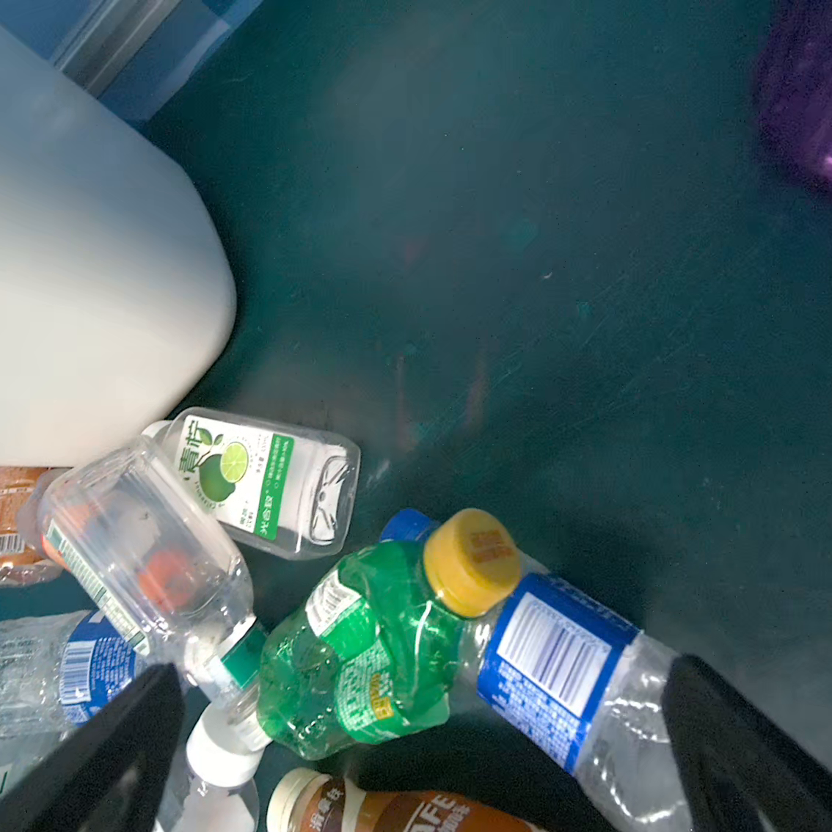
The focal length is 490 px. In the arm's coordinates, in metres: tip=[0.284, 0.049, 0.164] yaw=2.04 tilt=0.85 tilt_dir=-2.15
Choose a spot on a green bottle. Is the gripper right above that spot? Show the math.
Green bottle: pixel (359, 668)
Going straight down, the gripper lands at: (540, 615)
Offset right in the image ~ -0.073 m
Offset up in the image ~ -0.022 m
Image right, in the arm's axes = (cos(yaw), sin(yaw)) = (cos(2.04), sin(2.04)) = (-0.452, 0.892)
Image up, in the arm's axes = (-sin(yaw), cos(yaw)) = (-0.892, -0.452)
Move = offset right * image right + offset up * image up = -0.073 * (-0.452, 0.892) + (-0.022) * (-0.892, -0.452) = (0.053, -0.055) m
Goal = tip + move = (0.284, 0.049) + (0.053, -0.055) = (0.337, -0.006) m
Length of the move = sqrt(0.053**2 + (-0.055)**2) = 0.076 m
Lined up (within 0.02 m)? 0.076 >= 0.02, so no
